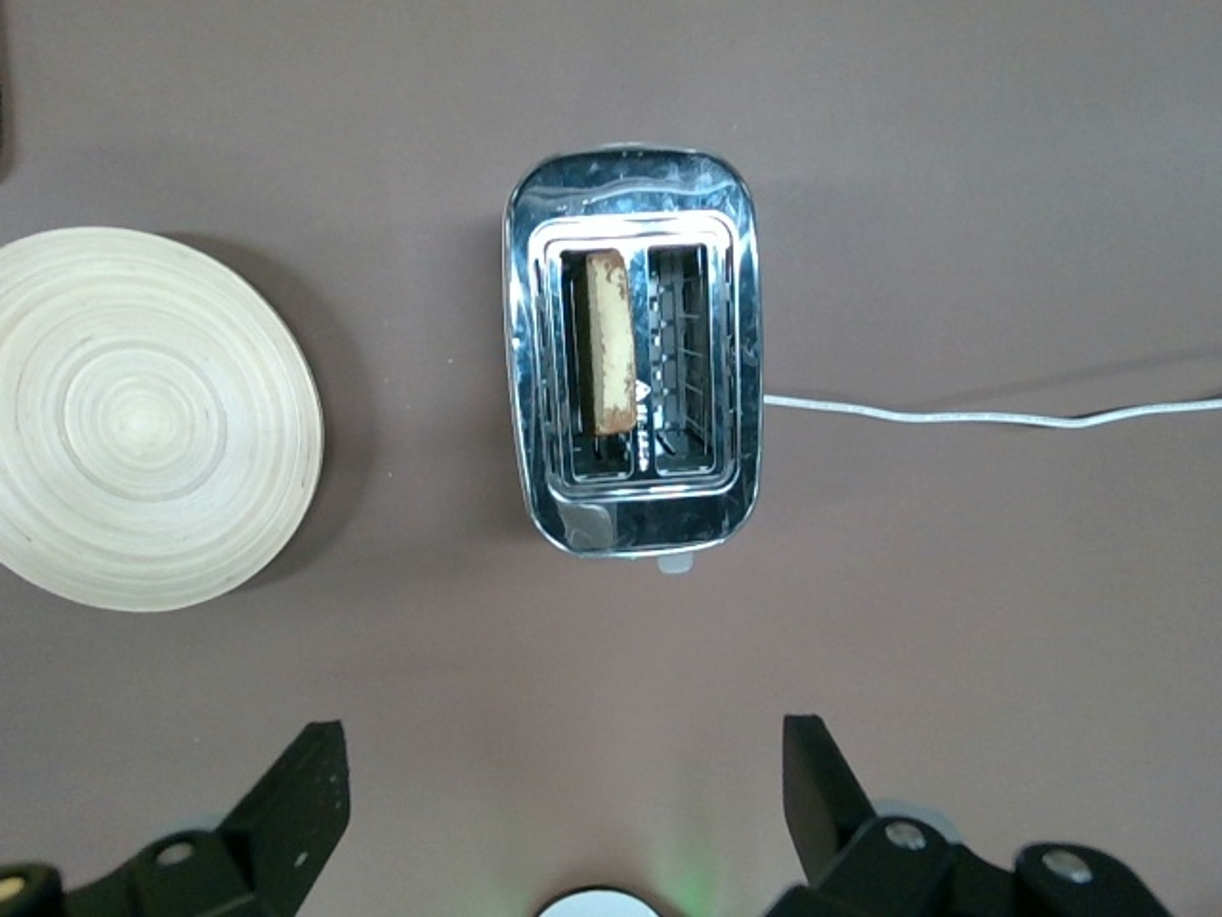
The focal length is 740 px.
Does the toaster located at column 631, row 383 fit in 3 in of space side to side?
no
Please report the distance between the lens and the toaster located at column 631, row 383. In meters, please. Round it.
Approximately 0.41 m.
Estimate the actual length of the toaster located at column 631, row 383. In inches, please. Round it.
It measures roughly 10 in.
